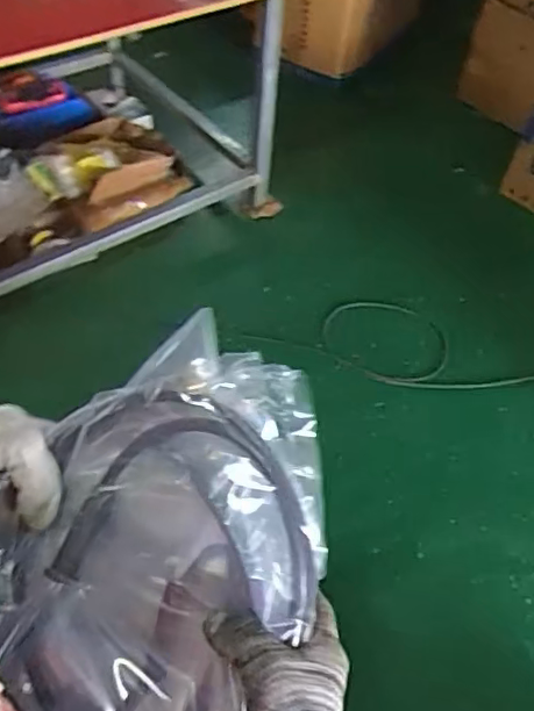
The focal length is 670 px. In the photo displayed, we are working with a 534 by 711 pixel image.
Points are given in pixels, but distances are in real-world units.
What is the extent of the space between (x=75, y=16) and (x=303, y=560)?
122.6 centimetres

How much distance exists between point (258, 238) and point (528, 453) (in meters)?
0.896

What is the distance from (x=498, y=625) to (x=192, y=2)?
1330 millimetres

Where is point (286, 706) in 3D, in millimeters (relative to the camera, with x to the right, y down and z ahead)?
(10, 180, 354)

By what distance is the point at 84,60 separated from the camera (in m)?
2.116

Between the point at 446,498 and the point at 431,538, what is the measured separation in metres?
0.102

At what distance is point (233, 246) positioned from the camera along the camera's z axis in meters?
1.832

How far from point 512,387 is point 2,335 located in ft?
4.211

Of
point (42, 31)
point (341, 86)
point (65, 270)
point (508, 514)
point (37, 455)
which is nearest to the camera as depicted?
point (37, 455)

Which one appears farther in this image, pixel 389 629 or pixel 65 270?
pixel 65 270

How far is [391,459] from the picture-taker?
1.508 m

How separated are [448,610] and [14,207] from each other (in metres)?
1.428

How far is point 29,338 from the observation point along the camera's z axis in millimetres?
1704

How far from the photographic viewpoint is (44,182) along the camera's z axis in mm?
1755

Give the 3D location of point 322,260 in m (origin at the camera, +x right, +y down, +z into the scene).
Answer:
(0.154, -0.261, 1.819)

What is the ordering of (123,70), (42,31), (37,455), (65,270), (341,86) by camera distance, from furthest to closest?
(341,86) → (123,70) → (65,270) → (42,31) → (37,455)

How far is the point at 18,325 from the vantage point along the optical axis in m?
1.703

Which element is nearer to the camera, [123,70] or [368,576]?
[368,576]

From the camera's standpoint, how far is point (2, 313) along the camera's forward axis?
169.4 cm

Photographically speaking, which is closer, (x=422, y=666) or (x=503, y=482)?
(x=422, y=666)

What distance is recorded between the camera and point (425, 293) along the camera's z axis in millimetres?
1897

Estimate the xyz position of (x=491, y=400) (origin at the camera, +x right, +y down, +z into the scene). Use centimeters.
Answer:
(55.4, 10.9, 164.1)

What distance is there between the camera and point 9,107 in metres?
1.929
